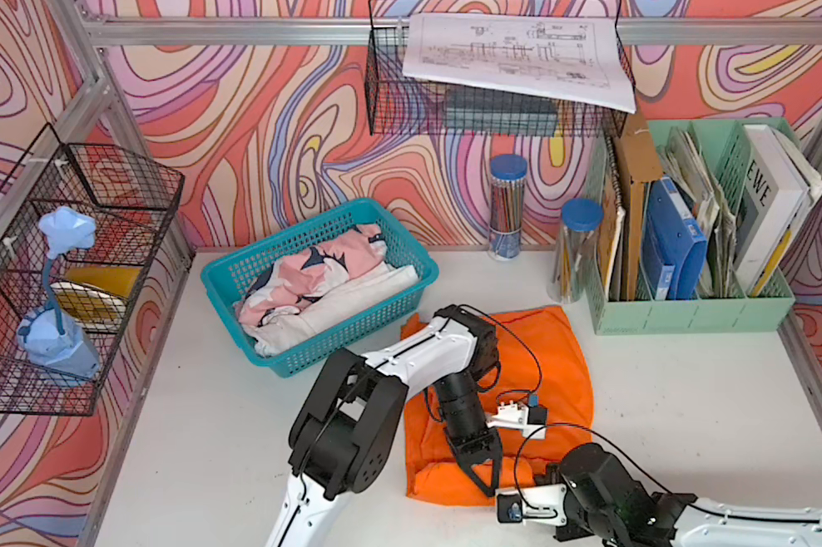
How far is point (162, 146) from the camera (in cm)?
107.2
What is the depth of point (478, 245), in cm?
125.9
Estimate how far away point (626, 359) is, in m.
1.045
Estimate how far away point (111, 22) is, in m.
0.897
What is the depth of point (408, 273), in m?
1.086
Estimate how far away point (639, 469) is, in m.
0.687
